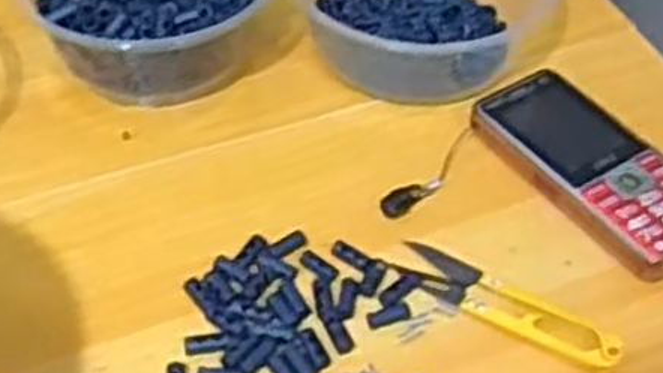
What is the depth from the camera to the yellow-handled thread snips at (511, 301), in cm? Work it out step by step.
Opposite edges: (404, 245), (622, 355)
Physical size across the view ≈ 10.5 cm
Apparent size = sqrt((622 - 404)^2 + (355 - 245)^2) = 244 px
Focal length ≈ 1120 px
Distance = focal length * physical size / apparent size = 1120 * 10.5 / 244 = 48.2 cm
